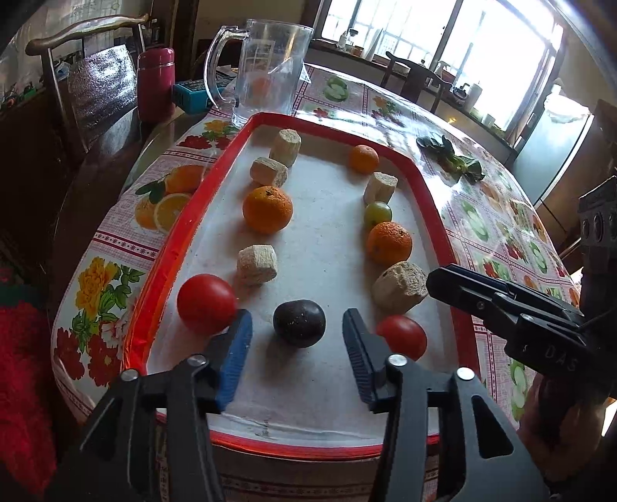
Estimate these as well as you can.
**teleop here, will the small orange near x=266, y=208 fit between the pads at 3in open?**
Yes

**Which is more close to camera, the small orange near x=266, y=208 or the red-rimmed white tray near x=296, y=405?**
red-rimmed white tray

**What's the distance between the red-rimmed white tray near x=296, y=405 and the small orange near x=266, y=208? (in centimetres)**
12.3

